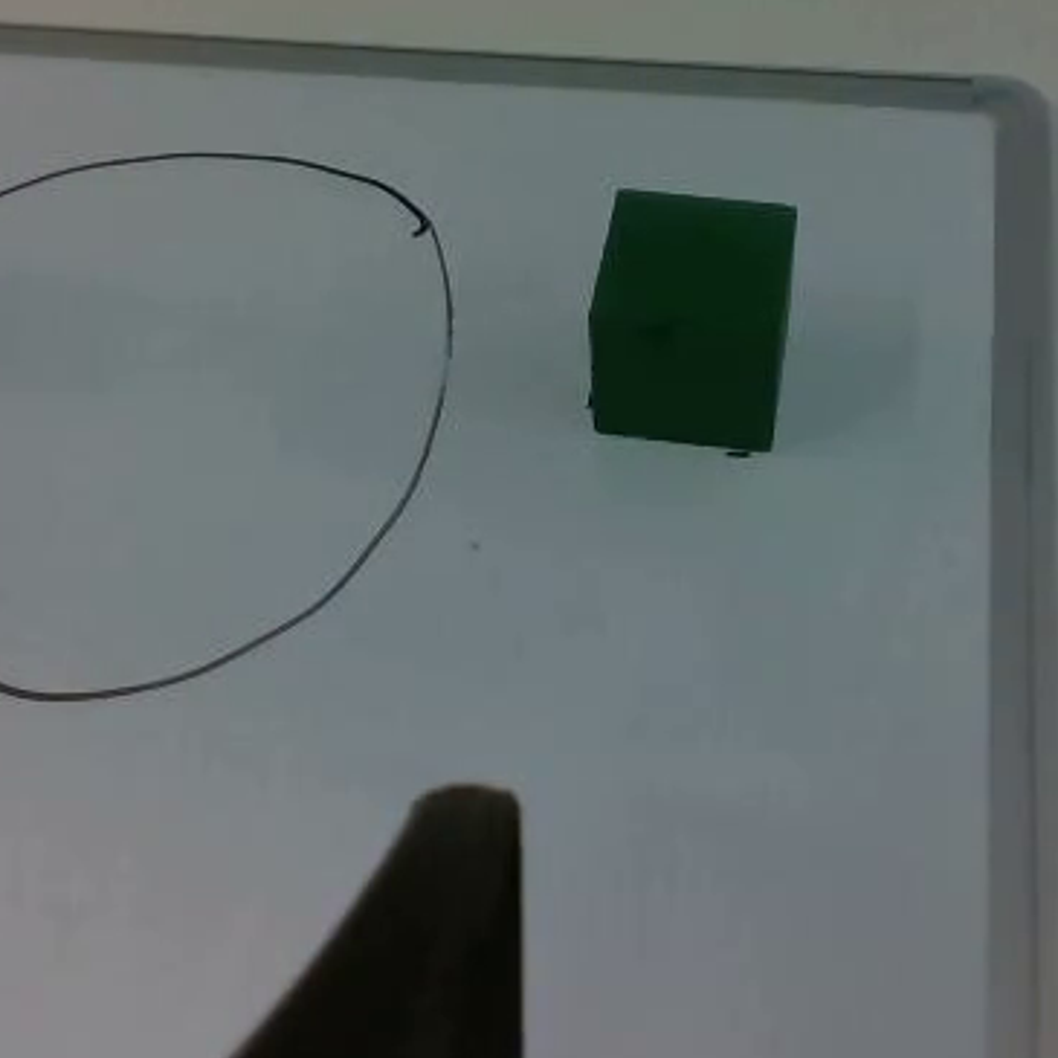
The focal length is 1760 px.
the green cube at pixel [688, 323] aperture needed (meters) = 0.05
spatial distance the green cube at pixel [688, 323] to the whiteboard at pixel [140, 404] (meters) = 0.16
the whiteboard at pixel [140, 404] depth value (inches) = 20
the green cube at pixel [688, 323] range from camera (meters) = 0.45
